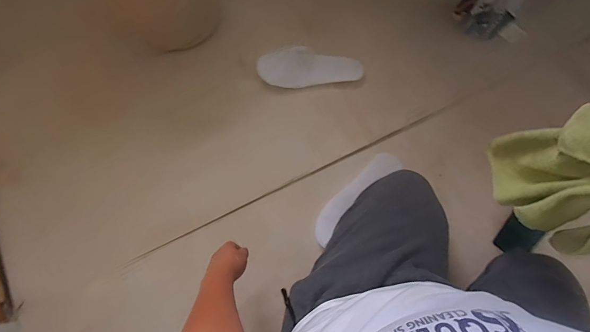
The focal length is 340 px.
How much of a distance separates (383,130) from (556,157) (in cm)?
36.7

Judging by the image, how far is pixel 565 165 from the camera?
1.463ft

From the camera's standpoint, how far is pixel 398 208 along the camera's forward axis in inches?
21.68

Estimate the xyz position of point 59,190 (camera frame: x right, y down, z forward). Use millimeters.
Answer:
(-552, 58, 819)

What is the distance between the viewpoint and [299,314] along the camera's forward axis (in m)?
0.442

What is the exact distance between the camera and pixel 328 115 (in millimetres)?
811

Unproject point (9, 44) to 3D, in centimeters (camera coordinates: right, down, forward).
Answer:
(-77.7, -33.0, 96.1)

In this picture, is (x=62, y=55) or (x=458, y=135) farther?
(x=62, y=55)

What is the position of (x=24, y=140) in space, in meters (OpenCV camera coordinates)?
(-0.672, -0.063, 0.870)

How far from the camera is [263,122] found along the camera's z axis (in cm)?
83.0

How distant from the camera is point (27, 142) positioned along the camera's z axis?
870 mm

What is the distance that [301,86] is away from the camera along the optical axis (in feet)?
2.718

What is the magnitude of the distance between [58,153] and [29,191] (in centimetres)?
10.7

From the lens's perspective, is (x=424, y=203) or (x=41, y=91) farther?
(x=41, y=91)

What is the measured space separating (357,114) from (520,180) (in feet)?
1.176

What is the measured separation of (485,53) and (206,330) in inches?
34.71

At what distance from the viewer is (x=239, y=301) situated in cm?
71.4

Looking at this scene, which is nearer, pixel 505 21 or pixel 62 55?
pixel 505 21

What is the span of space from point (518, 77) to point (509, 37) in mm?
100

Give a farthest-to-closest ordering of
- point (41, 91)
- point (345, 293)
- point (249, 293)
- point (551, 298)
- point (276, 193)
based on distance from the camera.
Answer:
1. point (41, 91)
2. point (276, 193)
3. point (249, 293)
4. point (551, 298)
5. point (345, 293)

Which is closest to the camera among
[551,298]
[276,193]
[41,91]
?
[551,298]

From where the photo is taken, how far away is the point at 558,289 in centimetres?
52.6

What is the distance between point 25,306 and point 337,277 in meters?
0.701
